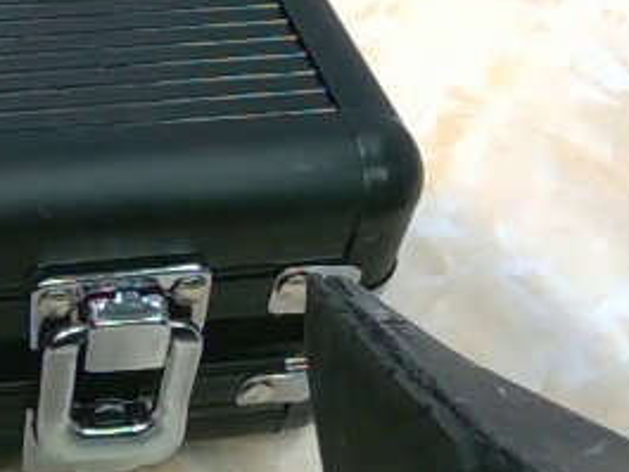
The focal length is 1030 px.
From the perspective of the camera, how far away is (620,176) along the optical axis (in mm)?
298

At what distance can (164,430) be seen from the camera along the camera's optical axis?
177 millimetres

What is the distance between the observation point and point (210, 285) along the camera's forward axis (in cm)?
16.1

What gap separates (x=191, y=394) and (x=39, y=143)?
0.166 feet

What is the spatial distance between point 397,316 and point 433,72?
0.192 m

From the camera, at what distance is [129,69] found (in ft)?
0.553

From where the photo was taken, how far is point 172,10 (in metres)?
0.182

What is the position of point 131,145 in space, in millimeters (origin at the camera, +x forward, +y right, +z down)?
(156, -28, -14)

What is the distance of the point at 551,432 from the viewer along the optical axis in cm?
9.5

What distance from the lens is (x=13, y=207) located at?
145 mm

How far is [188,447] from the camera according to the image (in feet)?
0.698

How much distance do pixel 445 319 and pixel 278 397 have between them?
6.8cm

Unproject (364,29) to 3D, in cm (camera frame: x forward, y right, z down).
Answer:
(31.6, 1.4, -6.2)

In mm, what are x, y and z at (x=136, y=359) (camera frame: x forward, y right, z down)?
(161, -28, 19)

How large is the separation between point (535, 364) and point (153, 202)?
0.408ft

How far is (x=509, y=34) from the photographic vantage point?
1.083ft
